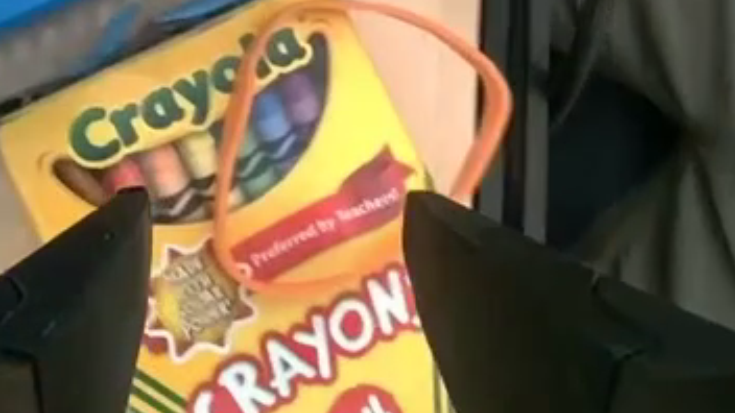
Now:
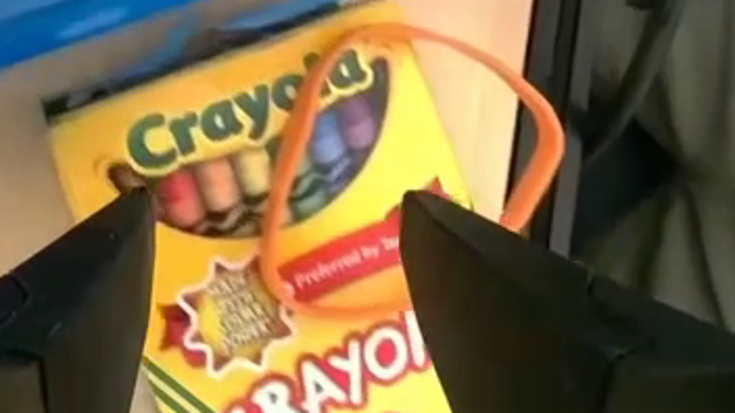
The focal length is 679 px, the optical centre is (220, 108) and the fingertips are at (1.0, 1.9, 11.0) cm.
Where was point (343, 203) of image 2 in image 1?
[293, 179]
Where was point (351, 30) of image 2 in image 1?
[285, 8]
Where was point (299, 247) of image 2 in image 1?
[252, 226]
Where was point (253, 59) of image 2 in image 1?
[189, 46]
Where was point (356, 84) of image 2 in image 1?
[295, 61]
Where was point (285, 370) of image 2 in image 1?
[249, 350]
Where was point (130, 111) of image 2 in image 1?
[70, 107]
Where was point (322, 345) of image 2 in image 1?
[285, 322]
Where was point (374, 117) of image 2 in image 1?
[317, 92]
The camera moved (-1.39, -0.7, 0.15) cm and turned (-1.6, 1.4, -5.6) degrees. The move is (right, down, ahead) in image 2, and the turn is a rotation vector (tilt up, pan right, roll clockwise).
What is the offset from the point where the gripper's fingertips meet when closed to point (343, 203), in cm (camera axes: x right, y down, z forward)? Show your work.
In image 1: (293, 179)
Lens distortion: small
Corrected for the turn = (293, 179) rotated by (1.6, -1.4, 5.6) degrees = (270, 166)
Disparity in x = 270 - 343 = -73 px
Pixels from centre = 270 - 220 = 50 px
Depth = (focal length * move right - pixels from centre * move ahead) / disparity = (679 * (-1.39) - 50 * 0.15) / (-73) = (-943.81 - 7.5) / (-73) = -951.31 / (-73) = 13.0 cm
Right of the camera = (x - centre x) * depth / focal length = (343 - 220) * 13.0 / 679 = 2.4 cm
Down from the camera = (y - centre y) * depth / focal length = (203 - 108) * 13.0 / 679 = 1.8 cm
Offset = (right, down, depth) - fingertips = (2.4, 1.8, 13.0) - (1.0, 1.9, 11.0) = (1.4, -0.1, 2.0) cm
Between the fingers? no
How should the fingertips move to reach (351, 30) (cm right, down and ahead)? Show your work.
In image 1: (285, 8)
Lens distortion: small
Corrected for the turn = (285, 8) rotated by (1.6, -1.4, 5.6) degrees = (279, -5)
Disparity in x = 279 - 351 = -72 px
Pixels from centre = 279 - 220 = 59 px
Depth = (focal length * move right - pixels from centre * move ahead) / disparity = (679 * (-1.39) - 59 * 0.15) / (-72) = (-943.81 - 8.85) / (-72) = -952.66 / (-72) = 13.2 cm
Right of the camera = (x - centre x) * depth / focal length = (351 - 220) * 13.2 / 679 = 2.5 cm
Down from the camera = (y - centre y) * depth / focal length = (30 - 108) * 13.2 / 679 = -1.5 cm
Offset = (right, down, depth) - fingertips = (2.5, -1.5, 13.2) - (1.0, 1.9, 11.0) = (1.5, -3.4, 2.2) cm
Between the fingers? no
